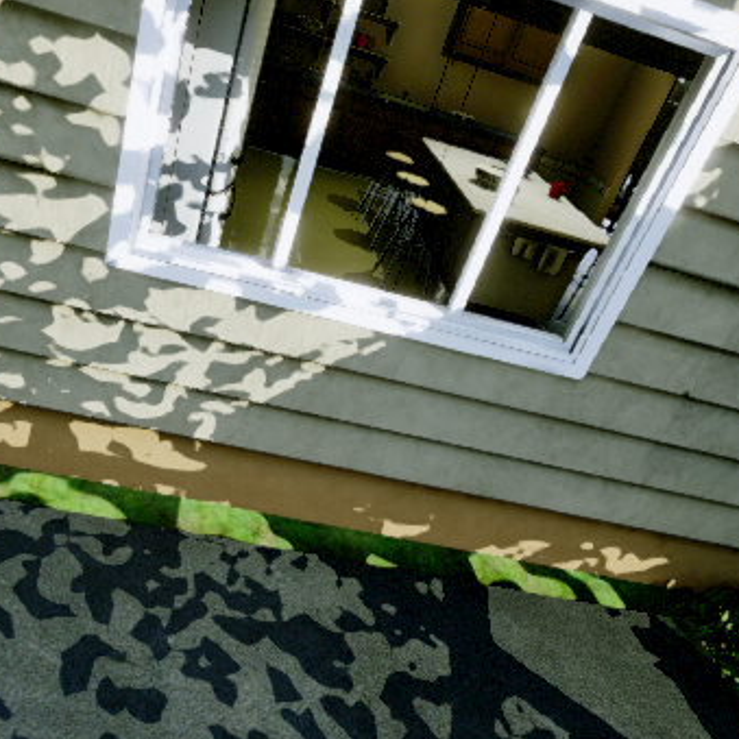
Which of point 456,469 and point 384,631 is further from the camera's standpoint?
point 456,469

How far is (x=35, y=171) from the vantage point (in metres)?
2.36

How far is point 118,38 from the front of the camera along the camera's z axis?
2.19m

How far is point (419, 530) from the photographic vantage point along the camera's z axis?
3.45 metres

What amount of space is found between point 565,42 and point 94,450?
2.43 metres

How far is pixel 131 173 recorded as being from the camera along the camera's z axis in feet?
7.84

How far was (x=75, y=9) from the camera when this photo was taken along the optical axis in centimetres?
212

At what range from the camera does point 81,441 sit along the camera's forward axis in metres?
2.96

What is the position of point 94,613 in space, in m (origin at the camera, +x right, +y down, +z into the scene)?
(-1.01, 0.90, 2.49)

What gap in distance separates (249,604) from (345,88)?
237 inches

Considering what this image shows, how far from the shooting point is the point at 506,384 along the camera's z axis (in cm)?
303

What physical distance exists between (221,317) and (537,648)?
6.49ft

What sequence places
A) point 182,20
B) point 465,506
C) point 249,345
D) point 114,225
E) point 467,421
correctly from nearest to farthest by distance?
point 182,20, point 114,225, point 249,345, point 467,421, point 465,506

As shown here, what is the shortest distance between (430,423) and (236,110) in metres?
1.56

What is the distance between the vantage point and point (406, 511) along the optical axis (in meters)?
3.37

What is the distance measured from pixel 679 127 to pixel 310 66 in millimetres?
5708

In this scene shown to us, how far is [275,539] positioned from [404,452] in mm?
711

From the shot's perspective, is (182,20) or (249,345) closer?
(182,20)

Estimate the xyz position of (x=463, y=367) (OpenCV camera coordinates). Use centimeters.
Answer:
(38, -1, 297)

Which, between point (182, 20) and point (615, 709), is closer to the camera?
point (182, 20)

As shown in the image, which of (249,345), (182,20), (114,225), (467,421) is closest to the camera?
(182,20)

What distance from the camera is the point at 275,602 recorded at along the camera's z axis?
2815 mm

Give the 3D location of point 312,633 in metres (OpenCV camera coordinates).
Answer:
(-0.23, 1.05, 2.75)
